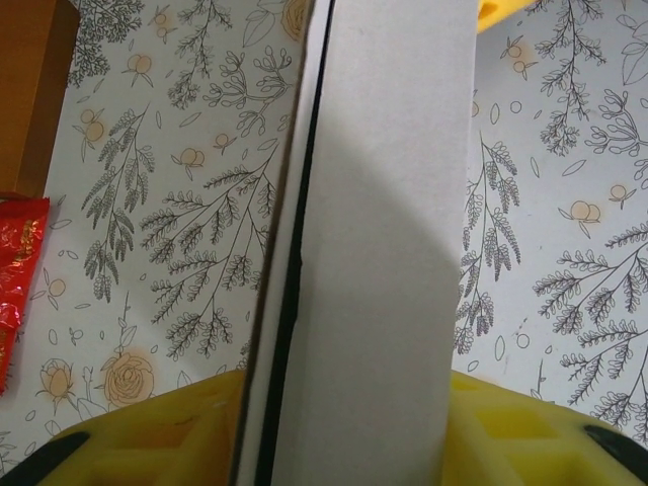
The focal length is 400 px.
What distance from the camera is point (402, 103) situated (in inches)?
2.60

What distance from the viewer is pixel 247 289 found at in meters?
0.199

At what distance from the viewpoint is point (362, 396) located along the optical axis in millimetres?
60

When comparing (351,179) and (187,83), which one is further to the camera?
(187,83)

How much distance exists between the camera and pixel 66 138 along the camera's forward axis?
22.5cm

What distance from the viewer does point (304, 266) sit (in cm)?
6.3

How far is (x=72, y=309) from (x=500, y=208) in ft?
0.744

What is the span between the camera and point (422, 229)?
0.210 feet

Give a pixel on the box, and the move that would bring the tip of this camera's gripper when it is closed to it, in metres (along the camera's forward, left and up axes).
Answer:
[385,254], offset (-0.030, -0.007, 0.033)

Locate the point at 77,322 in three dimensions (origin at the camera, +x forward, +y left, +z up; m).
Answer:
(0.205, 0.131, -0.041)

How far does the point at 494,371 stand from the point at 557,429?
12.9 centimetres

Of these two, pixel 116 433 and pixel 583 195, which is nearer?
pixel 116 433

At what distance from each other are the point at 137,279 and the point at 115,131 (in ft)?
0.286

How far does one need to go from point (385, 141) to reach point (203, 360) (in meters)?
0.166

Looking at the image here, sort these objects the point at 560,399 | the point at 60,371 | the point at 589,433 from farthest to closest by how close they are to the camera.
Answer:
the point at 60,371, the point at 560,399, the point at 589,433

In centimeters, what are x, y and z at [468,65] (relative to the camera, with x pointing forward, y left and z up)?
(6.7, -2.4, 3.0)

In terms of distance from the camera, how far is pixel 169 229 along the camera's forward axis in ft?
0.686

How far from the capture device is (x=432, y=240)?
2.51 inches
